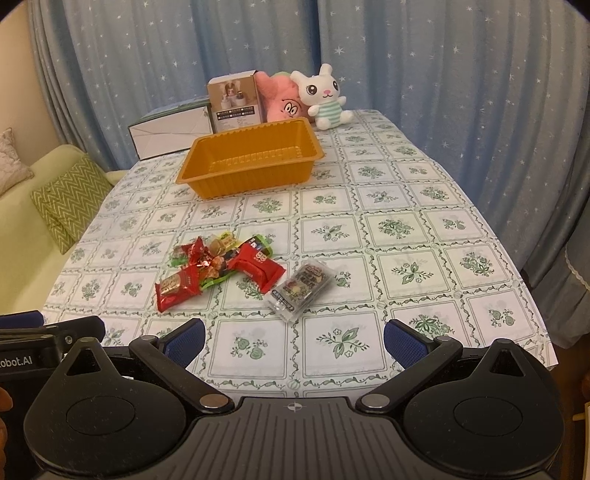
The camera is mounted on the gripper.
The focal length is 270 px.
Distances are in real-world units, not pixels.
How far off is pixel (485, 310) from pixel (482, 386)? Roughly is fine. 287 mm
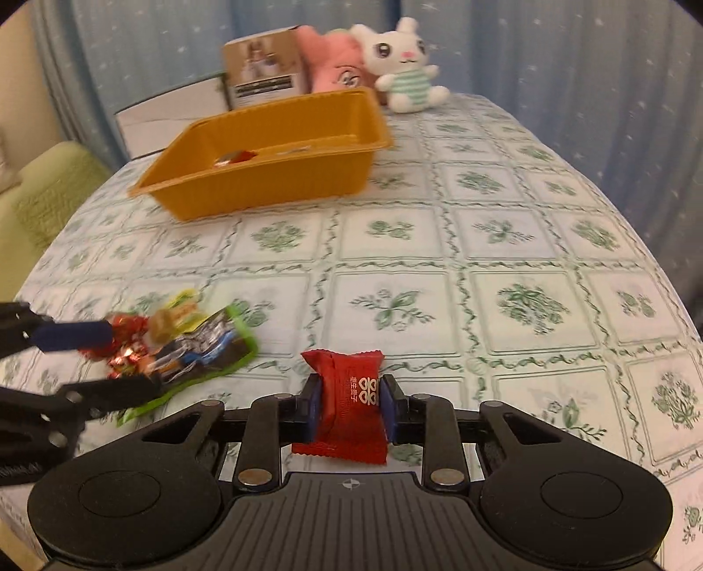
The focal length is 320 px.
How far off is pixel (519, 125) from pixel (134, 382)? Roughly is fine. 598 mm
